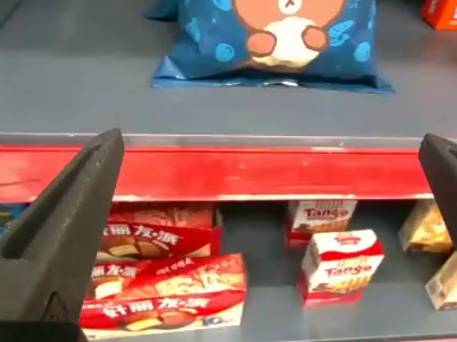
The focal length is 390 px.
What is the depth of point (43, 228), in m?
0.085
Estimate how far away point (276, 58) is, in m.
0.298
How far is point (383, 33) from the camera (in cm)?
43.5
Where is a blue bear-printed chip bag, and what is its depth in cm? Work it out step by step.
Pixel: (276, 8)
Opposite edges: (178, 17), (374, 17)
Size in the image = 374 - 178 = 196 px
Actual size: about 15.4 cm
Distance from the camera = focal length * actual size / size in the image = 390 * 15.4 / 196 = 30.6 cm
